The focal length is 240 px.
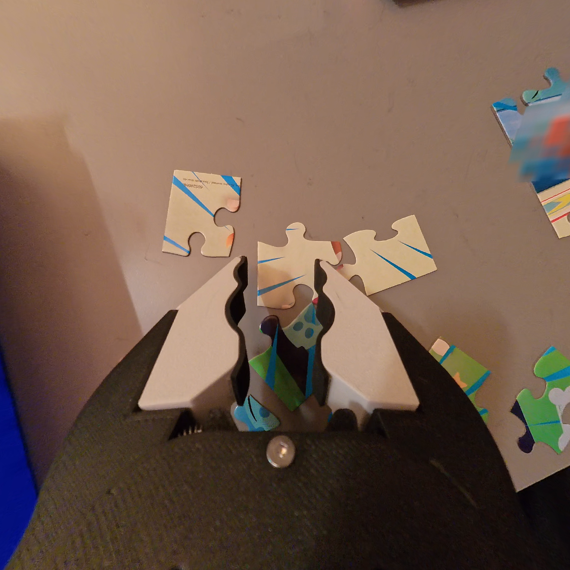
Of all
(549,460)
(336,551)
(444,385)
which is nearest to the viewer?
(336,551)

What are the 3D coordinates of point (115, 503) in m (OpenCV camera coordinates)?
(-0.030, 0.039, 0.043)

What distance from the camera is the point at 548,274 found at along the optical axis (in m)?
0.18

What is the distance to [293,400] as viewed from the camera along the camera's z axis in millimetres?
157

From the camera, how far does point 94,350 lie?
0.15 m

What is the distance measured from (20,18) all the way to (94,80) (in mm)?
71

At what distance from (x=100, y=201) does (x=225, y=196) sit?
83 mm

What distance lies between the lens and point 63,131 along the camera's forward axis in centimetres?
16.7

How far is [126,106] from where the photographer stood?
0.567ft

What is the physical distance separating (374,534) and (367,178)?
0.19 metres

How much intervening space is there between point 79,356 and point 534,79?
40.2cm

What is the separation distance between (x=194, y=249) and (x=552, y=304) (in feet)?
0.86

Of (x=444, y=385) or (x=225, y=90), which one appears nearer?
(x=444, y=385)

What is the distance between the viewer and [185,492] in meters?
0.04

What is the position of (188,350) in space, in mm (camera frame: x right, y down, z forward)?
(-31, 21, 77)

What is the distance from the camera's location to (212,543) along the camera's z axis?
39 mm

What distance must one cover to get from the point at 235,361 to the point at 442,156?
0.22 meters

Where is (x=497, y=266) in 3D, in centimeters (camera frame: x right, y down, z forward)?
(15.6, -1.4, 17.9)

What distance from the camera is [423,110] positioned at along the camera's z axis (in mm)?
191

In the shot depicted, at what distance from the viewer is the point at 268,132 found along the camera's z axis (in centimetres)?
17.9

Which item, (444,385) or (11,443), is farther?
(11,443)

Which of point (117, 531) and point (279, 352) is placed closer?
point (117, 531)

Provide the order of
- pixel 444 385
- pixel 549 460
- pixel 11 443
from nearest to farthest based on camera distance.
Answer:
pixel 444 385 → pixel 11 443 → pixel 549 460
